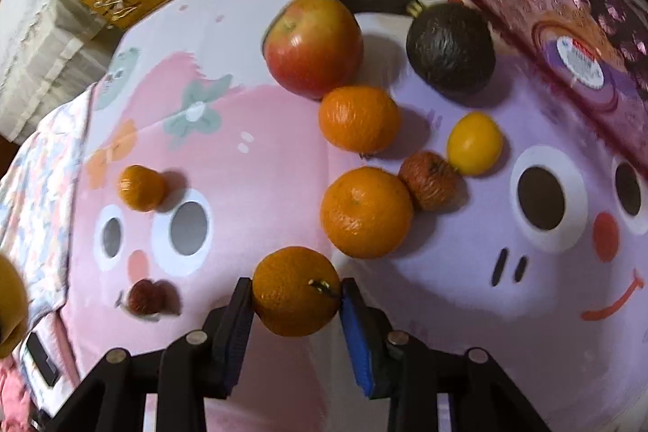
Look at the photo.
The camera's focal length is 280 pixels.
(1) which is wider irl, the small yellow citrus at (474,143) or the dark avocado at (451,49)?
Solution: the dark avocado
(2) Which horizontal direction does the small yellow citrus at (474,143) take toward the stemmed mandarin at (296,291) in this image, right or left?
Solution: left
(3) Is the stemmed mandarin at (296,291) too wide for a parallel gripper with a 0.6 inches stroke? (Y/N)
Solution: Y
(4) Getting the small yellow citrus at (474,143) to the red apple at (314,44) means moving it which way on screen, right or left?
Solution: left
